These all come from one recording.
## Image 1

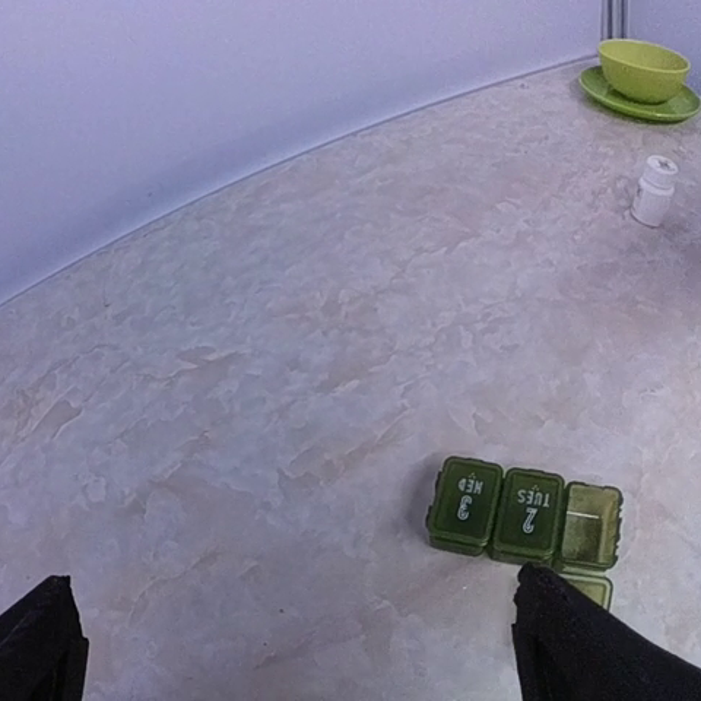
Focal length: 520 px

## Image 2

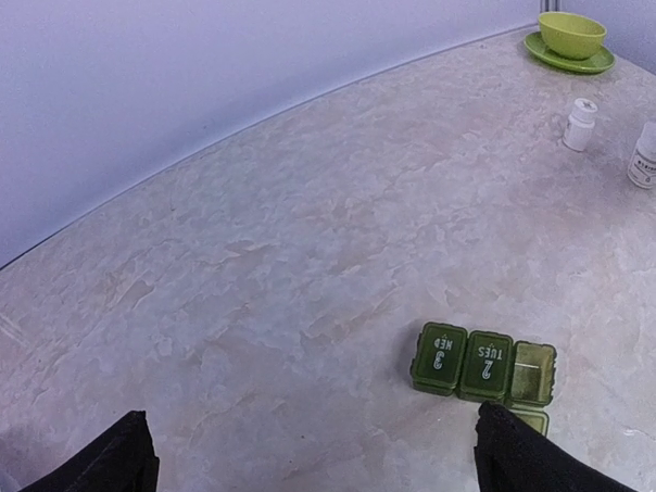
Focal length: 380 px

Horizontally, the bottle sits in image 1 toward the right.
